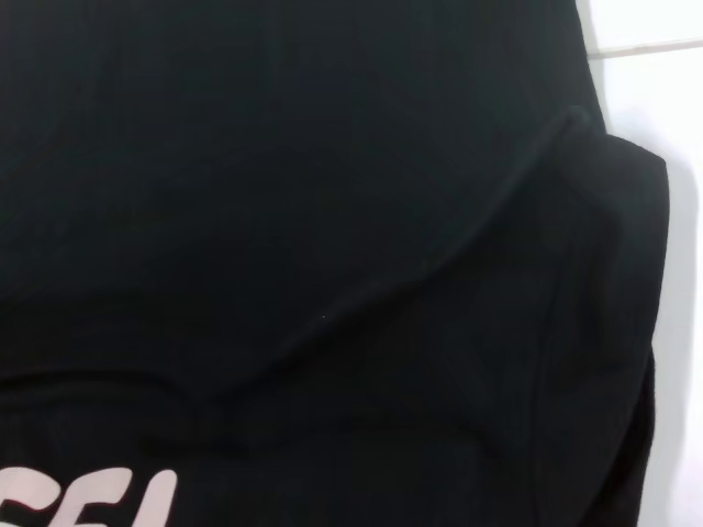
Is the lettering near <93, 501> nearer than 20 in to the camera or not? Answer in JSON.
Answer:
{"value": true}
Identify whichever of the spot at pixel <182, 96> and the spot at pixel <609, 443> lies farther from the camera. Answer in JSON.
Answer:
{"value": "spot at pixel <182, 96>"}
So how far away from us is the spot at pixel <69, 225> in this picture (inches)? Answer in JSON.
Answer:
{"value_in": 13.0}
Quick one: depth of the spot at pixel <32, 25> (inches)? Answer in JSON.
Answer:
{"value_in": 16.6}
Give me the depth of the spot at pixel <456, 40>. Use inches. Answer in JSON.
Answer:
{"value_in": 12.3}
Give me the range from the camera to the spot at pixel <12, 453>. Use inches. Answer in JSON.
Answer:
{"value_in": 11.0}
